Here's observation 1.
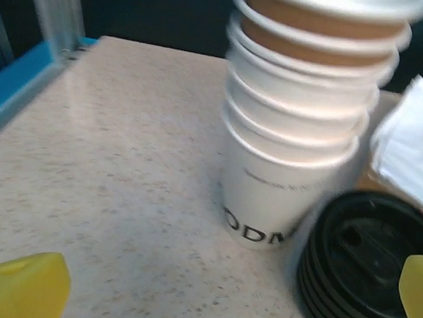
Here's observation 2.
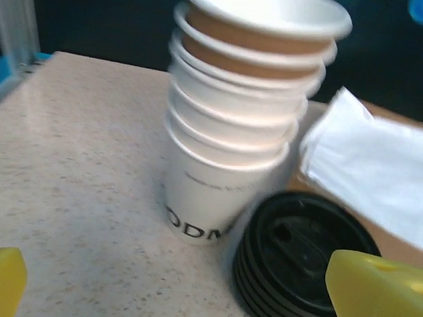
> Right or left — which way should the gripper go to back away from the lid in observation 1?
left
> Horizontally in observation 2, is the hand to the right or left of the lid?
left
